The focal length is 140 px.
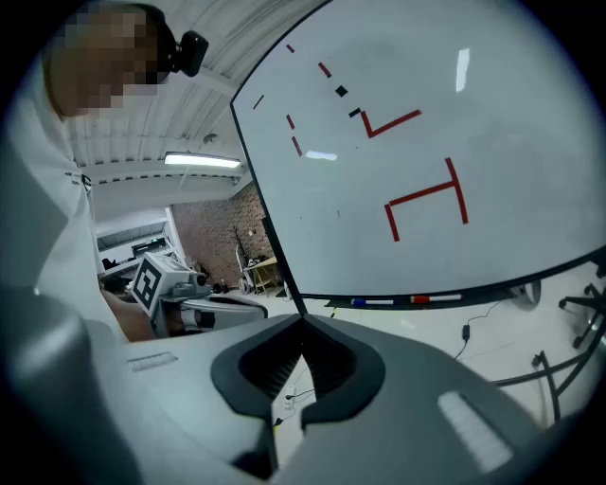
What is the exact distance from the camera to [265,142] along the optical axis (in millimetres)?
408

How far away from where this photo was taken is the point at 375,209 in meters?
0.283

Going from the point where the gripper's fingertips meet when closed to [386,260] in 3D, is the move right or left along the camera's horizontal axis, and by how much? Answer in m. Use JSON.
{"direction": "right", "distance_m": 0.194}

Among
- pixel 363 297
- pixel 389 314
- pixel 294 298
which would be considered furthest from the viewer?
pixel 389 314

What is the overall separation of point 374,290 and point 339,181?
0.283 metres

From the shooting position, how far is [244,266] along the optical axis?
114.48 inches

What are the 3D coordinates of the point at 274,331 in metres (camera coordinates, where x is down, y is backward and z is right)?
(0.053, -0.076, -0.018)

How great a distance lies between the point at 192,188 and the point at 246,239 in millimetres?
1675

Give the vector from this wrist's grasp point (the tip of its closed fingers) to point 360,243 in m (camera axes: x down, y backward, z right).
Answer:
(-0.048, -0.220, 0.140)

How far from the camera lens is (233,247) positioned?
3547 mm

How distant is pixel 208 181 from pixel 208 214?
140.4cm

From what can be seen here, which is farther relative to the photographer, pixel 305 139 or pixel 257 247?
pixel 257 247

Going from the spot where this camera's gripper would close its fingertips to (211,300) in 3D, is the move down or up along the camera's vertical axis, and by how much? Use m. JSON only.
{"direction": "down", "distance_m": 0.033}

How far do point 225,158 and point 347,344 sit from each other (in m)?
2.675

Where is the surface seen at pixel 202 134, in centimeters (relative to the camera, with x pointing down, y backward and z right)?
(-162.6, -157.3, -153.9)

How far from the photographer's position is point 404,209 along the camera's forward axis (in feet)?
0.807

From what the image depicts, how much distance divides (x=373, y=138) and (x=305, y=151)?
17.3 cm

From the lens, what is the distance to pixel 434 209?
0.693ft

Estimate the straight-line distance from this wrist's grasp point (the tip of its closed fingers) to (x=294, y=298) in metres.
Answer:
0.478

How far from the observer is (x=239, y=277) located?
3685 millimetres

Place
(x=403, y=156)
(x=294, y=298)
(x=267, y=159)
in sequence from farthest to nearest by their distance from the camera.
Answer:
(x=294, y=298)
(x=267, y=159)
(x=403, y=156)

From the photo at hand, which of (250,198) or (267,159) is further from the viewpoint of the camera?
(250,198)

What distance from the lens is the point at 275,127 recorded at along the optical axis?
1.207 feet

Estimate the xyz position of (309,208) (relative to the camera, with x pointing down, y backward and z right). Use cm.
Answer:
(-9.1, -38.6, 1.3)

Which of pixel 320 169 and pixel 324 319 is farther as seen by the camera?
pixel 320 169

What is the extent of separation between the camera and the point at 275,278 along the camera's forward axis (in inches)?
114.64

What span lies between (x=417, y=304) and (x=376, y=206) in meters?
0.239
